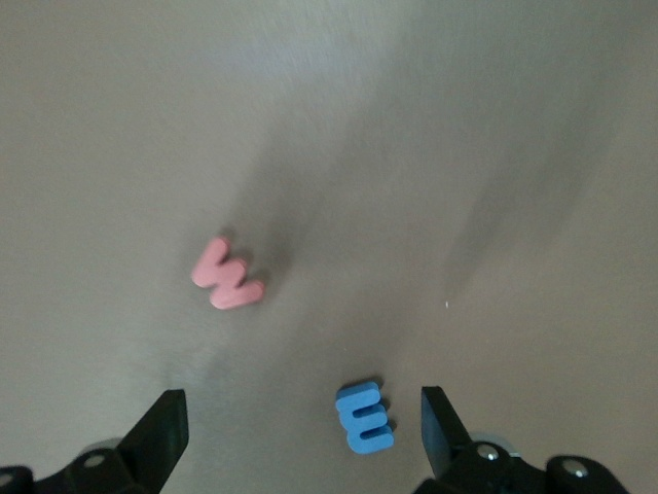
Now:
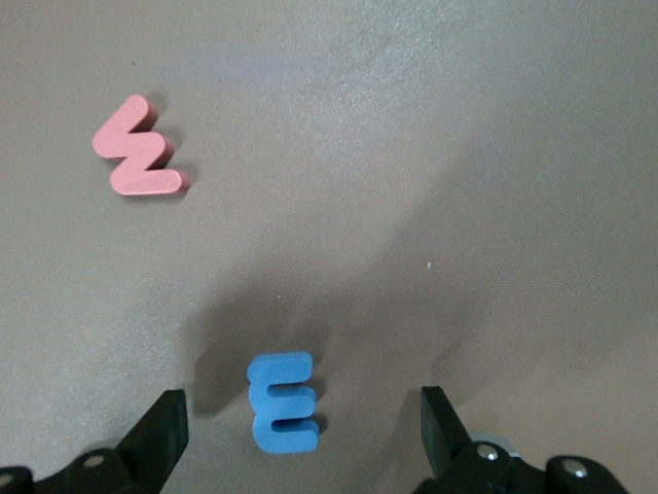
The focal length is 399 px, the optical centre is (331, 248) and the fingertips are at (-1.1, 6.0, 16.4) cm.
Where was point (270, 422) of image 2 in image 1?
[359, 434]
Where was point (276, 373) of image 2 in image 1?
[356, 402]
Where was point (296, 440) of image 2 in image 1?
[378, 442]
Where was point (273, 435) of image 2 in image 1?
[363, 442]
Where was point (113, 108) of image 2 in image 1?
[200, 251]
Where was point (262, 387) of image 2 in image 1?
[349, 413]
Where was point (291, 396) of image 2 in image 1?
[369, 414]
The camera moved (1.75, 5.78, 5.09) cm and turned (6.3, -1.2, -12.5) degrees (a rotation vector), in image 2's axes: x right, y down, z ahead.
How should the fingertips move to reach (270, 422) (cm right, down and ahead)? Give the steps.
In image 1: (359, 434)
Lens distortion: small
With the camera's turn undone = (359, 434) rotated by (-6.3, 1.2, 12.5) degrees = (321, 493)
Shift in y = 493 − 422 = 71 px
Pixels from centre = 493 − 248 = 245 px
Depth = (focal length × move down − pixels from centre × move ahead) / shift = (399 × 5.78 − 245 × 5.09) / 71 = (2306.22 − 1247.05) / 71 = 1059.17 / 71 = 14.9 cm
Right of the camera = (x − centre x) × depth / focal length = (270 − 331) × 14.9 / 399 = -2.3 cm
Down from the camera = (y − centre y) × depth / focal length = (422 − 248) × 14.9 / 399 = 6.5 cm
Offset = (right, down, depth) − fingertips = (-2.3, 6.5, 14.9) − (-1.1, 6.0, 16.4) = (-1.2, 0.5, -1.5) cm
If I closed now, would that point be between the fingertips? yes
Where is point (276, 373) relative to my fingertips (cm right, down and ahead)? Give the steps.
In image 1: (356, 402)
Lens distortion: small
With the camera's turn undone = (356, 402) rotated by (-6.3, 1.2, 12.5) degrees = (325, 457)
Shift in y = 457 − 373 = 84 px
Pixels from centre = 457 − 248 = 209 px
Depth = (focal length × move down − pixels from centre × move ahead) / shift = (399 × 5.78 − 209 × 5.09) / 84 = (2306.22 − 1063.81) / 84 = 1242.41 / 84 = 14.8 cm
Right of the camera = (x − centre x) × depth / focal length = (276 − 331) × 14.8 / 399 = -2.0 cm
Down from the camera = (y − centre y) × depth / focal length = (373 − 248) × 14.8 / 399 = 4.6 cm
Offset = (right, down, depth) − fingertips = (-2.0, 4.6, 14.8) − (-1.1, 6.0, 16.4) = (-0.9, -1.4, -1.6) cm
If I closed now, would that point be between the fingertips? maybe
